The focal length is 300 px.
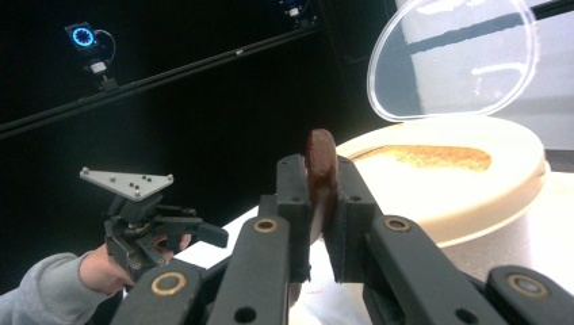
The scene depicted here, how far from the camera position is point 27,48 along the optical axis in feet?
2.999

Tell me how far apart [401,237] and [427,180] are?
0.218 metres

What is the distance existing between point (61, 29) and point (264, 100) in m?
0.780

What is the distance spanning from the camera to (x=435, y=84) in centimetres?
29.4

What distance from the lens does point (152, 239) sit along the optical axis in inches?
13.82

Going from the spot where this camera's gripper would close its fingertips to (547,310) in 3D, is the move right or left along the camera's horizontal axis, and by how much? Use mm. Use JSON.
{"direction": "right", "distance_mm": 35}

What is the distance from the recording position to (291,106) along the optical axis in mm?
1478

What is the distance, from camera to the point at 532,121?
1609 millimetres

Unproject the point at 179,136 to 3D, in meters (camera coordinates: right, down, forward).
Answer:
(-0.433, -0.105, 1.187)

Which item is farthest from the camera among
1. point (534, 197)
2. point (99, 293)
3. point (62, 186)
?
point (62, 186)

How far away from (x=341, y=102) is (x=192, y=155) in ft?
2.890

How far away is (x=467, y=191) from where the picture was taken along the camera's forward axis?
0.600 ft

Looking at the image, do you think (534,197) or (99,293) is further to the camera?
(99,293)

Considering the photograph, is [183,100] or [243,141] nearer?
[183,100]

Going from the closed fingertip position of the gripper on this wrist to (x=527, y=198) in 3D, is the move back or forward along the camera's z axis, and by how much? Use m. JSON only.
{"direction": "forward", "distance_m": 0.068}

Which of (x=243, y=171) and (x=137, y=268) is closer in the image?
(x=137, y=268)

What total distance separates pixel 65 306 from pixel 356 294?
367 mm

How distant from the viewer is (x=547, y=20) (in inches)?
53.94

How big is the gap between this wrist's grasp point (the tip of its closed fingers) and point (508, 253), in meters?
0.176

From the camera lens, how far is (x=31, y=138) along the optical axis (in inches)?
36.68

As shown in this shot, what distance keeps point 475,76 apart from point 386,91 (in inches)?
3.82

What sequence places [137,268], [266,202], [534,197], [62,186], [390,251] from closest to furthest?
[390,251] < [266,202] < [534,197] < [137,268] < [62,186]

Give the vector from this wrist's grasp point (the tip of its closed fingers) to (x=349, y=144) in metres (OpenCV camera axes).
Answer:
(0.066, -0.027, 0.234)

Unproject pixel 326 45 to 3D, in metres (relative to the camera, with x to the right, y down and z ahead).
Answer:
(0.212, -0.613, 1.542)

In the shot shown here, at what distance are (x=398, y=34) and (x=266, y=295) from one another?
13.39 inches

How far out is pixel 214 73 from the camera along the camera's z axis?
1.238 meters

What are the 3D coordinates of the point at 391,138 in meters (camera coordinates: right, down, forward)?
(0.115, -0.025, 0.322)
